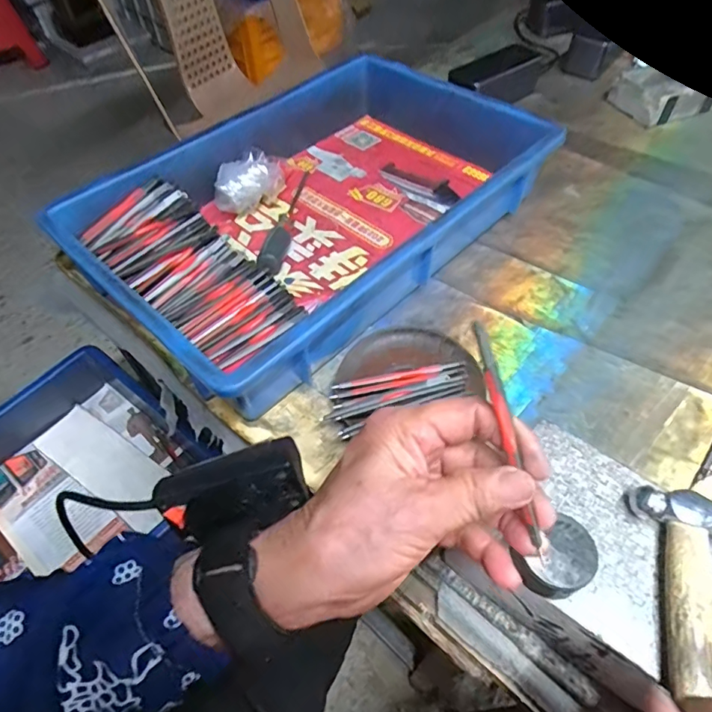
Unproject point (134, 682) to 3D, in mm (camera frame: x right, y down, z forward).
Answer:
(-87, 129, 195)

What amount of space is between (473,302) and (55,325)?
3.290 ft

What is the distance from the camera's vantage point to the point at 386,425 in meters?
0.22

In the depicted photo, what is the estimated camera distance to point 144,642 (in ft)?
0.65

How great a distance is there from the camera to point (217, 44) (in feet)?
3.11

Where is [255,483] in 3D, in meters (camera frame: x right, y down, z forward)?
(-0.046, 0.059, 0.227)

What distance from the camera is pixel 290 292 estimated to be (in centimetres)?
46.1

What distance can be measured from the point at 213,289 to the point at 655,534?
0.38 meters

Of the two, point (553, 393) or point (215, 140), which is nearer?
point (553, 393)

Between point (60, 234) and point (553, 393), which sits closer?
point (553, 393)

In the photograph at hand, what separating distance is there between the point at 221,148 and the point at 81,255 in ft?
0.56

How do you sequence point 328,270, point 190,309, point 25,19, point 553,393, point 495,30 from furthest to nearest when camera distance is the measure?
point 25,19 > point 495,30 > point 328,270 > point 190,309 > point 553,393

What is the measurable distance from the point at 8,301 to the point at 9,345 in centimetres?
10.8

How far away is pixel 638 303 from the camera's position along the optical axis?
0.45 metres

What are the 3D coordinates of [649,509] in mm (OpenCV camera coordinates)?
(157, 82, 264)

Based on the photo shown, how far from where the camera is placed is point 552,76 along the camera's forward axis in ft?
2.40

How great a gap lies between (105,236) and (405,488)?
1.283 ft

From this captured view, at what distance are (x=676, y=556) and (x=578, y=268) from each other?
29.8 cm

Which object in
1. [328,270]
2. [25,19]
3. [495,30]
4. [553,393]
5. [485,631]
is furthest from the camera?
[25,19]

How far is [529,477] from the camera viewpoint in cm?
21.2

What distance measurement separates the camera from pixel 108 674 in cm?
19.5

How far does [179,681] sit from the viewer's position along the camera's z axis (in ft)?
0.69

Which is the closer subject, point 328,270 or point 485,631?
point 485,631
